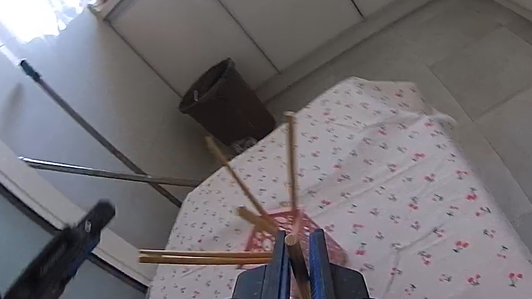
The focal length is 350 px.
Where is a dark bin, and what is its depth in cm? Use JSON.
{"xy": [221, 101], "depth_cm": 113.2}
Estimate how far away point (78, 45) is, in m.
0.974
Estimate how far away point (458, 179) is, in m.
0.395
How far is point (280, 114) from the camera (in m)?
1.361
